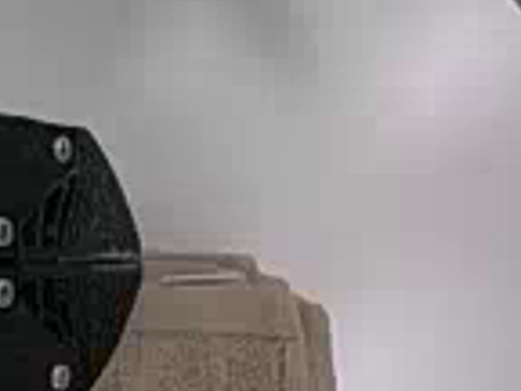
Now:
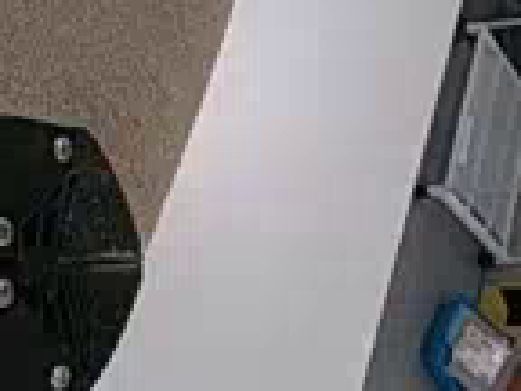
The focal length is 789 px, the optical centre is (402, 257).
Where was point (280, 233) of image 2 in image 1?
out of view
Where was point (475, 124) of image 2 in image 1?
out of view
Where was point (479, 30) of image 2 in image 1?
out of view
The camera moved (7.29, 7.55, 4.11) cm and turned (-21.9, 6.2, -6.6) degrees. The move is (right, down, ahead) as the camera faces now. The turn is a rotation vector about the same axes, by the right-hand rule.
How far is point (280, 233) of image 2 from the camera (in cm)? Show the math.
Match in image 1: out of view, so can't triangulate
Depth by eye ≈ 39.7 cm
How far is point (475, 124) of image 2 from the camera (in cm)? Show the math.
Match in image 1: out of view, so can't triangulate
Depth by eye ≈ 216.6 cm
